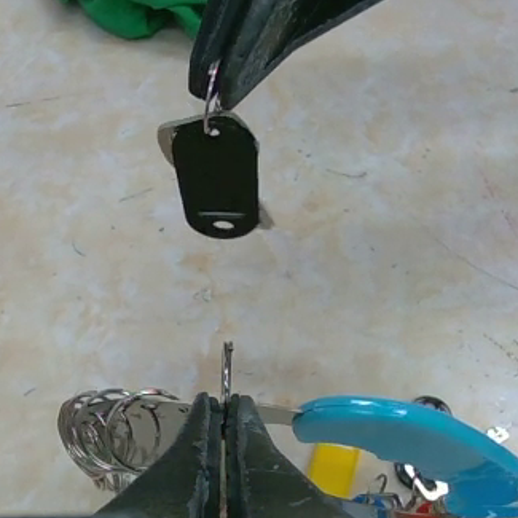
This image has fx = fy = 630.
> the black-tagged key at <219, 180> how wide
Roughly 0.021 m.
